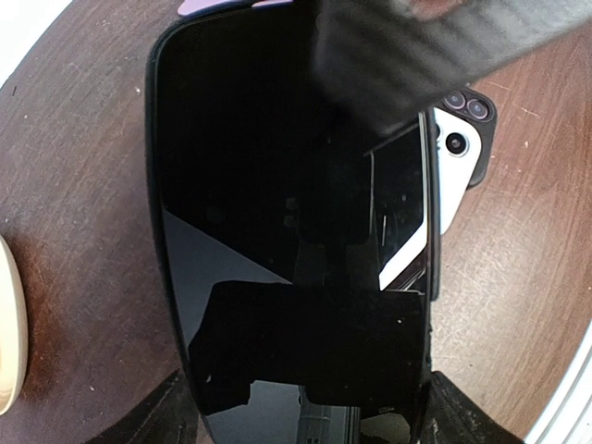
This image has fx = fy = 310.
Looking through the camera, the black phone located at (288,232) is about 3.1 in away.
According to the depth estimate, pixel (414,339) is 3.2 in from the camera.
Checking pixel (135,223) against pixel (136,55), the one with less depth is pixel (135,223).
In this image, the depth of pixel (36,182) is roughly 8.8 in.
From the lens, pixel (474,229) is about 7.1 in away.
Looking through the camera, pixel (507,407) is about 6.2 in away.
